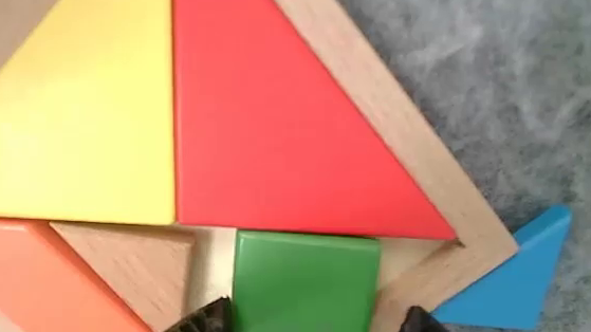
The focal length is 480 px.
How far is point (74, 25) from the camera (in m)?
0.10
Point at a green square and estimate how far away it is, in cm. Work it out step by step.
Location: (303, 287)
Edges: (232, 298), (373, 306)
Size in pixels = √((373 - 232)² + (306 - 298)²) = 141 px
Real size ≈ 3.5 cm
Depth = focal length × real size / size in pixels = 480 × 3.5 / 141 = 11.9 cm
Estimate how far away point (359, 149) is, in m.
0.11
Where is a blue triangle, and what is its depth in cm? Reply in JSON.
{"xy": [505, 299], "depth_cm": 12.7}
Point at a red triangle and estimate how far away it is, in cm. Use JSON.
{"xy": [278, 153], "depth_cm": 10.9}
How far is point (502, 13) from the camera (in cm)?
10.7
